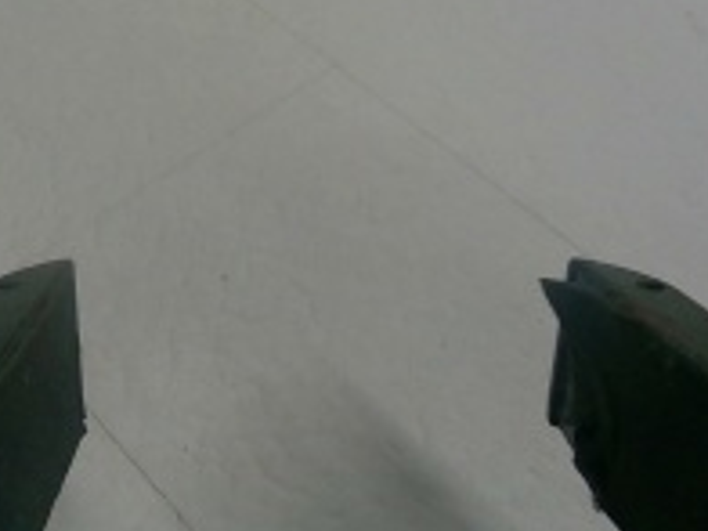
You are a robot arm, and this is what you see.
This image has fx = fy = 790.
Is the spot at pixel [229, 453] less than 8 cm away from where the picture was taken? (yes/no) no
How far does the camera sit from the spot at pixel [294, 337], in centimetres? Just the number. 13.9
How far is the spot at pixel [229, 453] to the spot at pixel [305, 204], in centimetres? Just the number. 5.3
